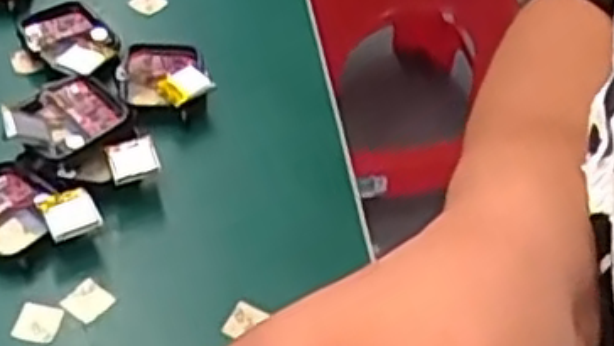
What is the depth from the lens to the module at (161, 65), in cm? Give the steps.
Edge pixels: (117, 71), (204, 71)
Physical size across the line of sight: about 4.0 cm
Size in pixels = 204 - 117 = 87 px
Focal length: about 1010 px
Distance from the camera = focal length * physical size / size in pixels = 1010 * 4.0 / 87 = 46.4 cm
